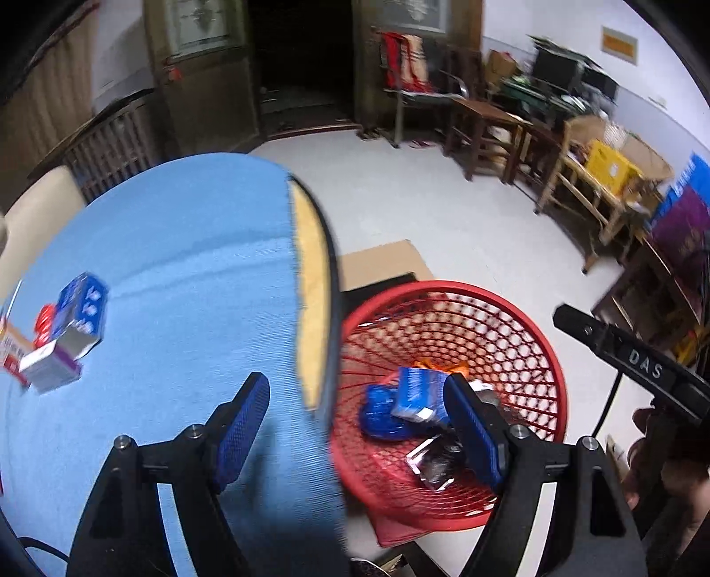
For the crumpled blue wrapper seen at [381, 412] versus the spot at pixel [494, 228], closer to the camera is the crumpled blue wrapper seen at [381, 412].
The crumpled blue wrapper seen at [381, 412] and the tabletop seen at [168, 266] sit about 0.267 meters from each other.
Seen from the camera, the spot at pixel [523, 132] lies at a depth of 1.168 meters.
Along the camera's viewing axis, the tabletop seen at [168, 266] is 0.240 meters out.
